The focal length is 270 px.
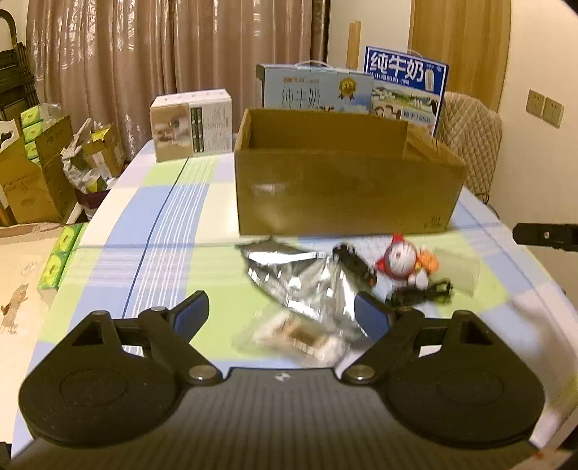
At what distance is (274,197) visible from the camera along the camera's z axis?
0.335m

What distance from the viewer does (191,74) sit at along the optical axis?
1245 millimetres

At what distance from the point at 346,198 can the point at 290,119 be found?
0.720 ft

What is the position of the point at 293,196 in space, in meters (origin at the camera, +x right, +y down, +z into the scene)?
(0.014, -0.041, 0.335)

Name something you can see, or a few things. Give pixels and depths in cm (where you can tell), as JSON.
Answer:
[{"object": "table", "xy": [170, 203], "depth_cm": 43.4}, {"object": "open cardboard box", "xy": [343, 188], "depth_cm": 33.1}, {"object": "silver foil pouch", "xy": [289, 278], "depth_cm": 28.2}, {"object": "white box", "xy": [192, 130], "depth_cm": 54.0}, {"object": "small clear packet", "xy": [300, 338]}]

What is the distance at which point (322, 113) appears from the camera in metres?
0.467

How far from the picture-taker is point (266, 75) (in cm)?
51.1

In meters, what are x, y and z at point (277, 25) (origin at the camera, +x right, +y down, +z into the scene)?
(-0.028, -1.084, 1.139)

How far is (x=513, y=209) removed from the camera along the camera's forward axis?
757mm

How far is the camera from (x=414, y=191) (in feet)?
1.113

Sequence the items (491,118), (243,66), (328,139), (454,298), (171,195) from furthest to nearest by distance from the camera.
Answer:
(243,66) → (491,118) → (328,139) → (171,195) → (454,298)

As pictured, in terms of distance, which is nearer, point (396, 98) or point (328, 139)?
point (328, 139)

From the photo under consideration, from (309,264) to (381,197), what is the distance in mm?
144

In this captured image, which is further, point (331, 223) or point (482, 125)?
point (482, 125)

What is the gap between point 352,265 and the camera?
314 millimetres

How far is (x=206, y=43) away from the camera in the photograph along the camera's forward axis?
1156 mm

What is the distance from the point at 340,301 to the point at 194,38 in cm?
150.1

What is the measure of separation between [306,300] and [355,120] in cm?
37.0
